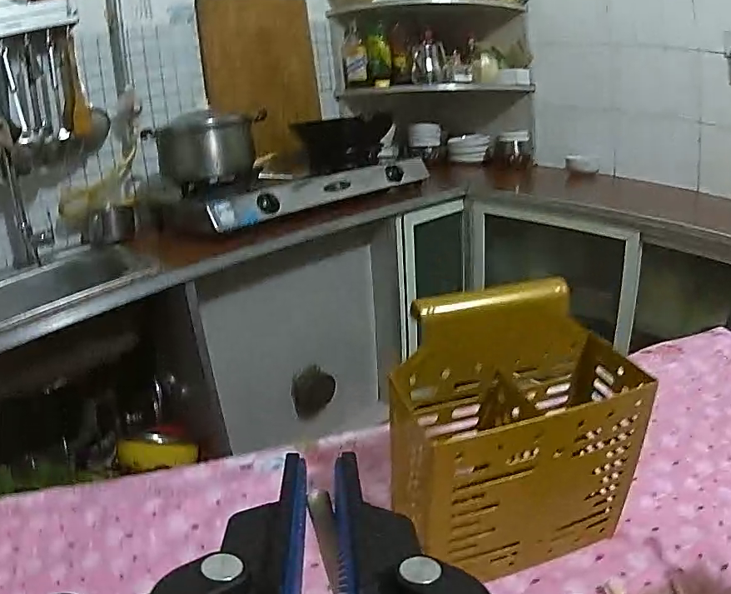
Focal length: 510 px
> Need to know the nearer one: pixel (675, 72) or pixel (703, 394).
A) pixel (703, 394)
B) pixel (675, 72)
A
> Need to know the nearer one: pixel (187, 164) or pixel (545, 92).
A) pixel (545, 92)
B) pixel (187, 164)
B
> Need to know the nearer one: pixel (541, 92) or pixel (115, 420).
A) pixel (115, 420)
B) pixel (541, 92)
A
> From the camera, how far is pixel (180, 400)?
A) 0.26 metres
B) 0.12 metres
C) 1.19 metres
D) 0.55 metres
C
